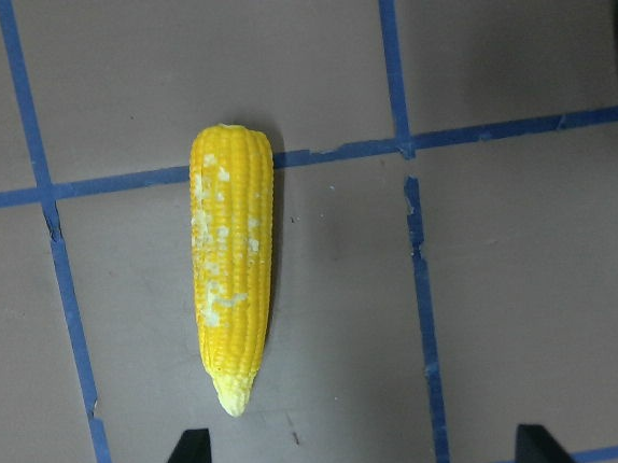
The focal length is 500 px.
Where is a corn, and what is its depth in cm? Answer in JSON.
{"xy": [229, 155], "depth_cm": 27.9}
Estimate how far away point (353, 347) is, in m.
0.347
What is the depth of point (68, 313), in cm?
34.0
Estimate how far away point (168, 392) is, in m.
0.350
